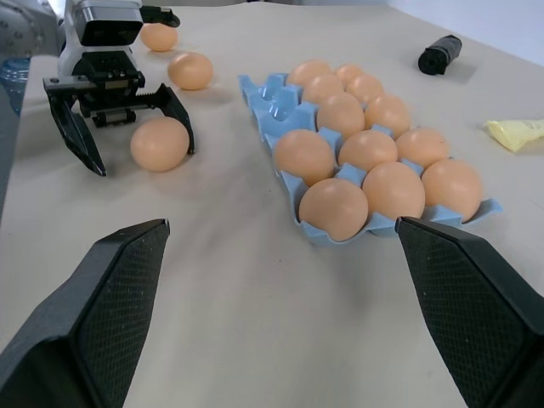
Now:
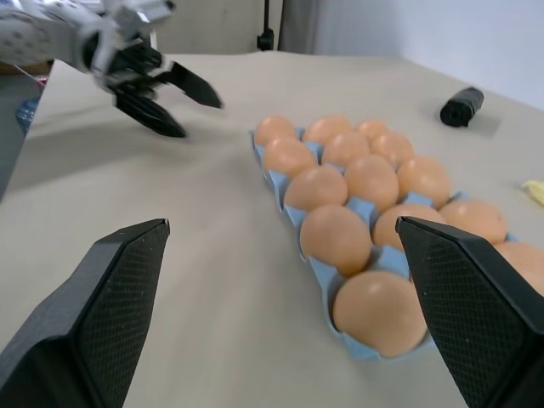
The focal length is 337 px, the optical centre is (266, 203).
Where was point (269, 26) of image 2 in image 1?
out of view
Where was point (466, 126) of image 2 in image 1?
[442, 73]
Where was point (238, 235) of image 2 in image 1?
[226, 163]
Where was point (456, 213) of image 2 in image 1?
[408, 140]
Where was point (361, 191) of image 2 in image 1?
[330, 123]
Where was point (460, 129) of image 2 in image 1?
[436, 76]
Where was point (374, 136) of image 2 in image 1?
[350, 79]
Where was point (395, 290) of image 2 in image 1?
[348, 190]
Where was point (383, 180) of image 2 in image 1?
[350, 114]
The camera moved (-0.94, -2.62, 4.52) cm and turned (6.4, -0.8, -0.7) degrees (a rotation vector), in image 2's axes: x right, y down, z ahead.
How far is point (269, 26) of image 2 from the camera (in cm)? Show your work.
Same point in image 1: out of view, so can't triangulate
Estimated depth ≈ 120.6 cm
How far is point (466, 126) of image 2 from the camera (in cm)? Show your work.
Same point in image 1: (442, 73)
Lens distortion: small
Corrected for the turn = (442, 73) rotated by (-6.4, 0.8, 0.7) degrees = (443, 116)
Parallax in x = 443 - 466 = -23 px
Pixels from centre = 443 - 266 = 177 px
Depth = (focal length × move right - pixels from centre × move ahead) / parallax = (337 × (-0.94) - 177 × 4.52) / (-23) = (-316.78 - 800.04) / (-23) = -1116.82 / (-23) = 48.6 cm
